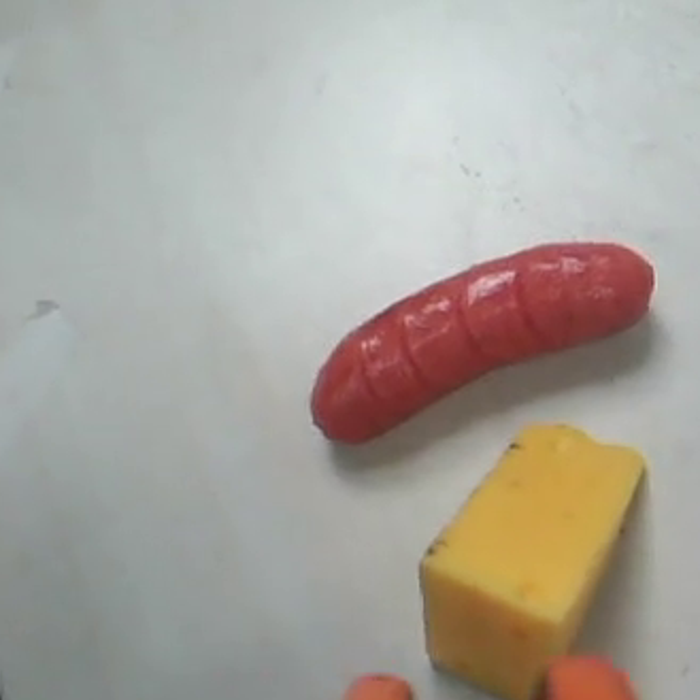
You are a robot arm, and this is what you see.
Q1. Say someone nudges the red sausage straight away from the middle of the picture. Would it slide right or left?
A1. right

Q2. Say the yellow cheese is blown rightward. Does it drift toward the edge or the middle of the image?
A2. the edge

